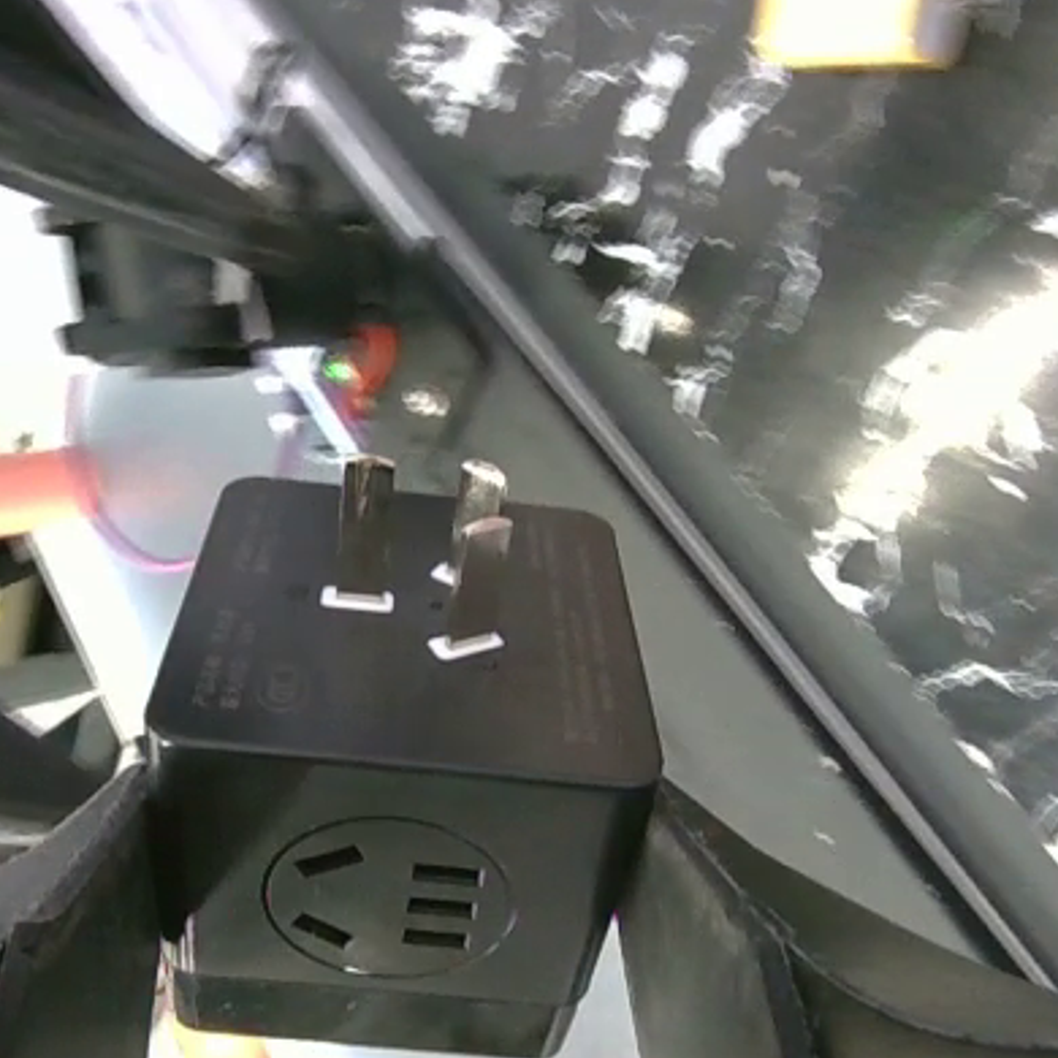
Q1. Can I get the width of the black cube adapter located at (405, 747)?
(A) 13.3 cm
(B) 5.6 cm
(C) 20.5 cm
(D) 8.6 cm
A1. (B) 5.6 cm

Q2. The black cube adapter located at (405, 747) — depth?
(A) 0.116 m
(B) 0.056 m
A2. (A) 0.116 m

